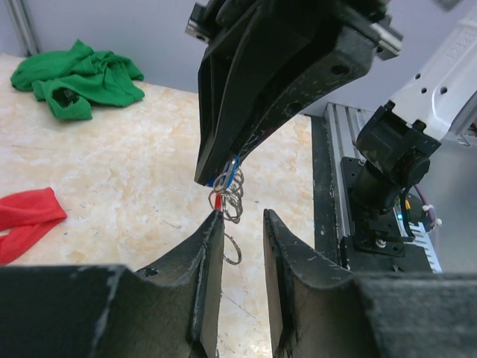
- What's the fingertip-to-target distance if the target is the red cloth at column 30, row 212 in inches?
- 12.0 inches
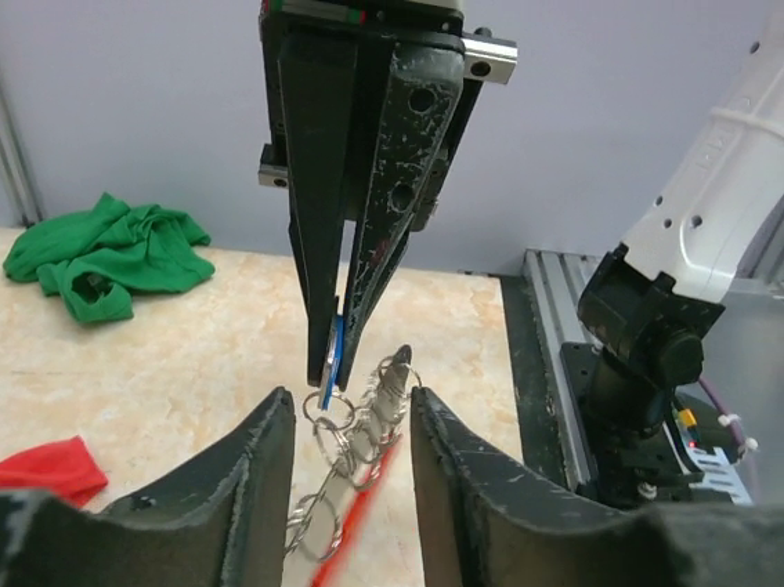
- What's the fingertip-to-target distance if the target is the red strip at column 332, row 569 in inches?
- 9.8 inches
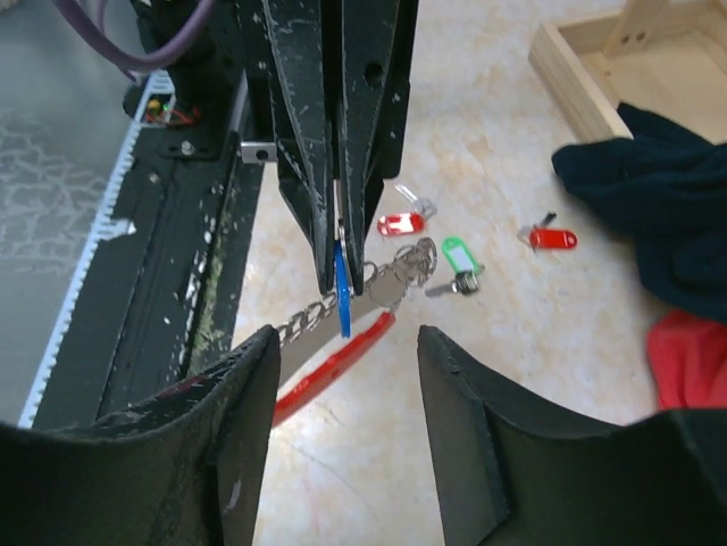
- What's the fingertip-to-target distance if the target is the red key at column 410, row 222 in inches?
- 12.7 inches
